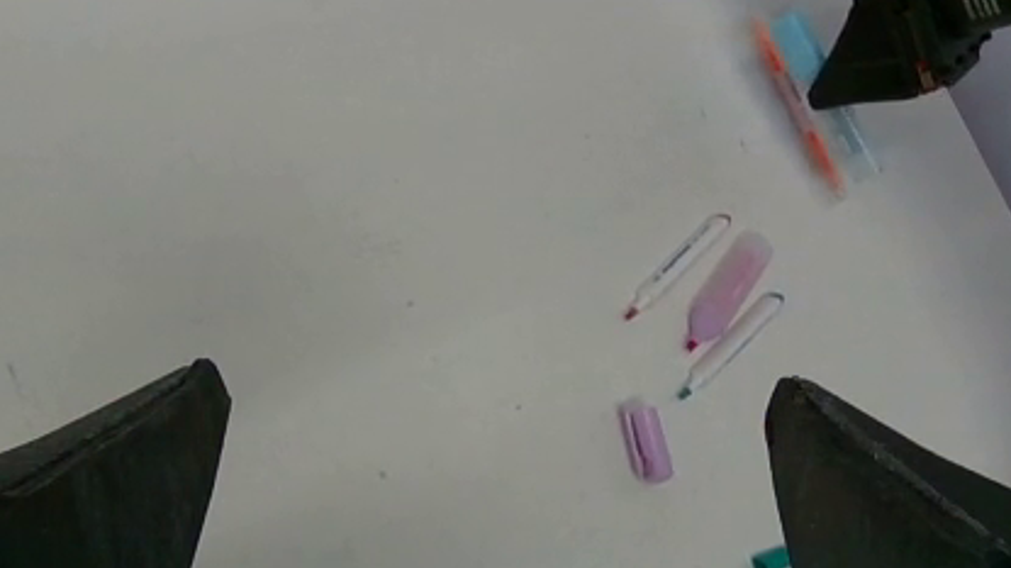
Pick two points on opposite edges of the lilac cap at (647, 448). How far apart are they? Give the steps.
True size ~ 4.6 cm
Opposite edges: (634, 400), (656, 482)
Size in the image = sqrt((656 - 634)**2 + (482 - 400)**2) = 85 px
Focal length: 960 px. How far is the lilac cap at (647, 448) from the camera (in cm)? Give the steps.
Depth = focal length * true size / size in the image = 960 * 4.6 / 85 = 52.0 cm
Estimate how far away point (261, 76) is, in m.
0.48
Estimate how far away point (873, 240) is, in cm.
68.9
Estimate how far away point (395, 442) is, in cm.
45.9
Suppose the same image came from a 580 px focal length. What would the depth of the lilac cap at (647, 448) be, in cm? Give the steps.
Depth = focal length * true size / size in the image = 580 * 4.6 / 85 = 31.4 cm
